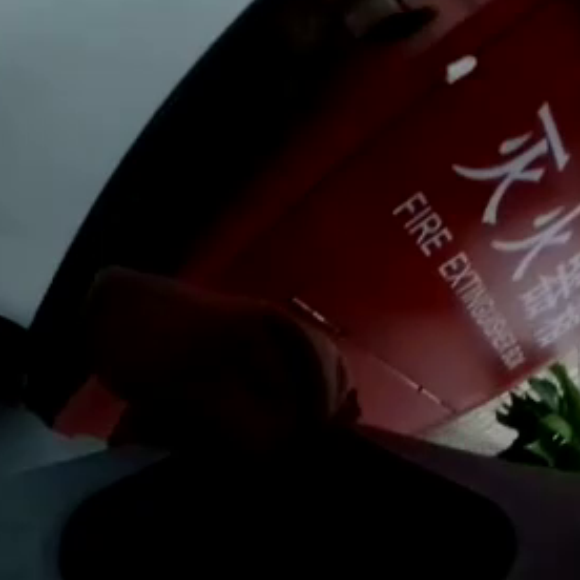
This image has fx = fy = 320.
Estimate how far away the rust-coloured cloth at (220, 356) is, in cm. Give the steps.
True size ≈ 4.7 cm
Edges: (201, 448), (234, 296)
Size in pixels = √((234 - 201)² + (448 - 296)²) = 156 px
Depth = focal length × true size / size in pixels = 320 × 4.7 / 156 = 9.6 cm
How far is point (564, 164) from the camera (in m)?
0.137
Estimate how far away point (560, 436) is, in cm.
46.3
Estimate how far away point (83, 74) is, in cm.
12.0
